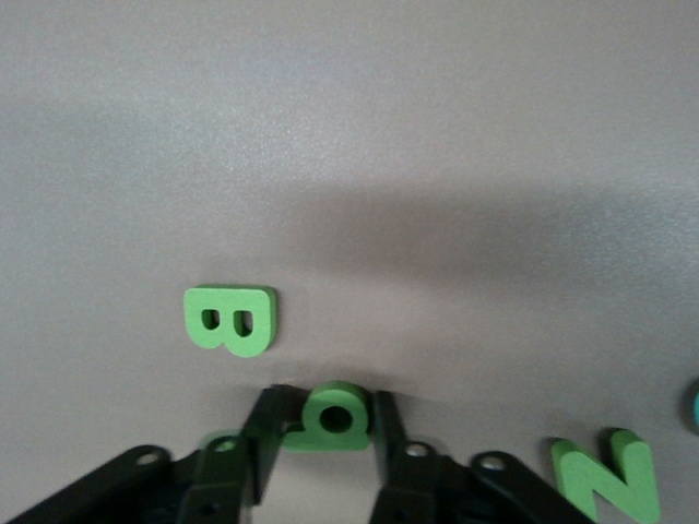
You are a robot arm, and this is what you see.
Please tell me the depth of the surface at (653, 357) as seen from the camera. about 14.2 cm
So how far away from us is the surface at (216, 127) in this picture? about 14.4 cm
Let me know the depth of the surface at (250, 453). about 12.3 cm
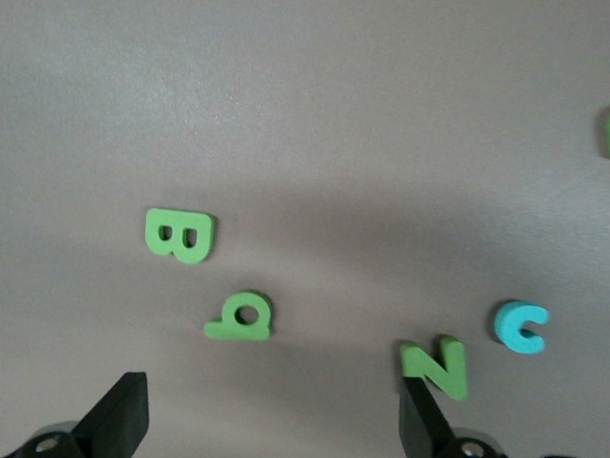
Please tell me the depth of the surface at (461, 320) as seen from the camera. about 21.7 cm
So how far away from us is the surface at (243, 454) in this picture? about 22.6 cm
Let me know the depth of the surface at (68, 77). about 20.0 cm
